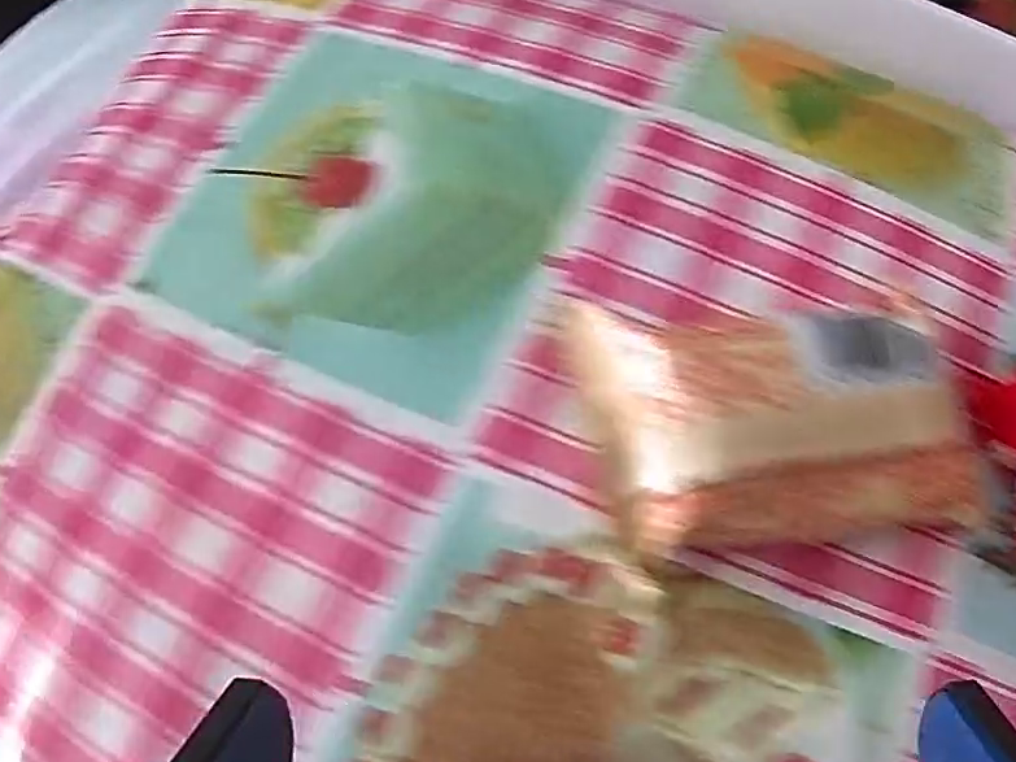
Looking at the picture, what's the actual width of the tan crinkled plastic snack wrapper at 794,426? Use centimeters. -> 4.7 centimeters, roughly.
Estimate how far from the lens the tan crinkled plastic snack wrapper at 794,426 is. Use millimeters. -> I'd estimate 157 millimeters.
